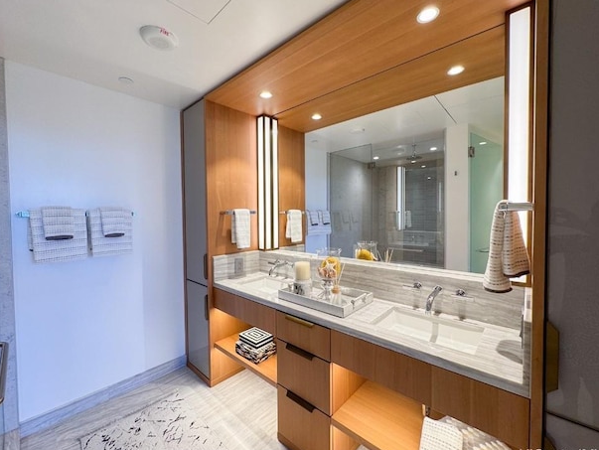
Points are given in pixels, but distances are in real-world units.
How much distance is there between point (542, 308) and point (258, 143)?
2.21 m

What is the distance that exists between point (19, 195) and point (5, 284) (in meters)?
0.56

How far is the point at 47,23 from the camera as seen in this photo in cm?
122

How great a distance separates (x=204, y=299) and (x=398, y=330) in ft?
5.09

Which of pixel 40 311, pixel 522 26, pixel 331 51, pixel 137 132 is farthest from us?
pixel 137 132

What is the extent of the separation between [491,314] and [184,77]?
235 cm

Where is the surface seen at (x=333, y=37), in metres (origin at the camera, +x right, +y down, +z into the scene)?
(0.17, -0.95, 1.28)

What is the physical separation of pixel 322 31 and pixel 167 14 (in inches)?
29.6

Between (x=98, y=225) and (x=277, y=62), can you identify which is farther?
(x=98, y=225)

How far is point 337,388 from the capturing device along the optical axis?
54.2 inches

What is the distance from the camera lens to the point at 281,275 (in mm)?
2257

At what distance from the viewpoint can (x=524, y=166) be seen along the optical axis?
111cm

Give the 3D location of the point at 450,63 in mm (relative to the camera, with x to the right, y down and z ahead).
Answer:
(823, -887, 1403)

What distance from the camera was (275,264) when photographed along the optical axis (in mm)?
2235

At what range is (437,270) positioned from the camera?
151 centimetres

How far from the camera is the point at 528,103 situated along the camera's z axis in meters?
1.08

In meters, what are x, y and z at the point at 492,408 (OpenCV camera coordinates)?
(0.66, 0.63, 0.90)

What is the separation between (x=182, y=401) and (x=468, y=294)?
2150 mm

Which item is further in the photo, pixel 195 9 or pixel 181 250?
pixel 181 250

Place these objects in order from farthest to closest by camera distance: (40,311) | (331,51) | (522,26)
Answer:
(40,311), (331,51), (522,26)

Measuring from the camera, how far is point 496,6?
1.07 metres

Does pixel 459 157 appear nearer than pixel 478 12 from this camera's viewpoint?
No

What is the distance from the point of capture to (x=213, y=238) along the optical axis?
2.11 metres
